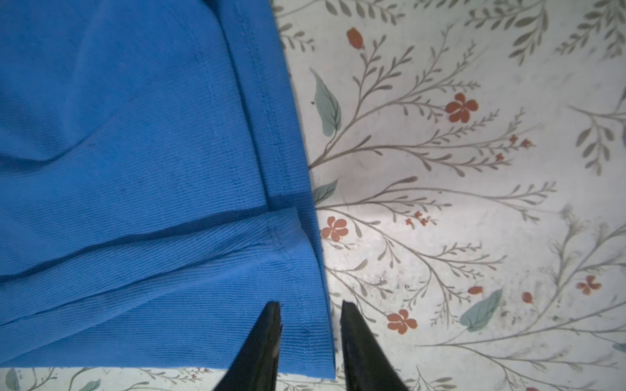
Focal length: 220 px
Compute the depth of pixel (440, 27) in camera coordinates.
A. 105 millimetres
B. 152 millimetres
A.
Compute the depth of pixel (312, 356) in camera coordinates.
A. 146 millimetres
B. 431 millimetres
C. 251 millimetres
A.
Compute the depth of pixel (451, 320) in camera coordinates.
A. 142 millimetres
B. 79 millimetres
A.
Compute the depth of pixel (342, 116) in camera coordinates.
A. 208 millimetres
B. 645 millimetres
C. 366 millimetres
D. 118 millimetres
D.
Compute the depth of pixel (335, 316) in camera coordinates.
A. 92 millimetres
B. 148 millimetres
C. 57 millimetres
B.
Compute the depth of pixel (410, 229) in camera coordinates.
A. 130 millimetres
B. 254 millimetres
A.
